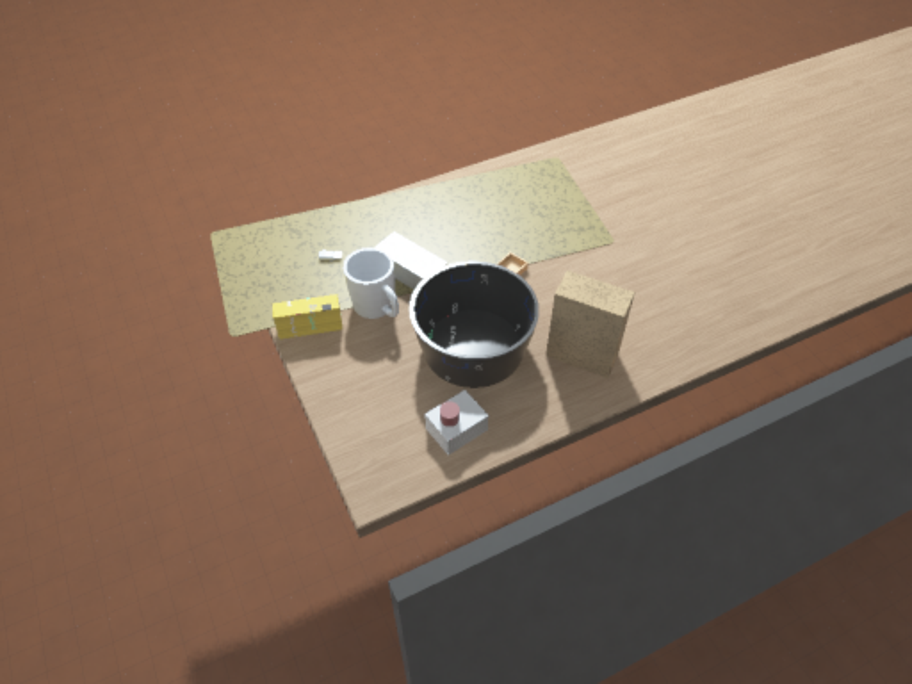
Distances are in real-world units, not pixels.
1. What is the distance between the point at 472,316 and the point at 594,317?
Around 20.8 centimetres
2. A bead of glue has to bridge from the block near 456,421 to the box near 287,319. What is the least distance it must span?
Around 20.7 centimetres
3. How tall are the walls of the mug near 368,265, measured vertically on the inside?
Around 7.6 centimetres
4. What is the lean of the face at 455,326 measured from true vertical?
Around 90°
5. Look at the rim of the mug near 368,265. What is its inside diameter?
Around 6.2 centimetres
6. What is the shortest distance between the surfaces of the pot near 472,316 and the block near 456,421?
Around 2.1 centimetres
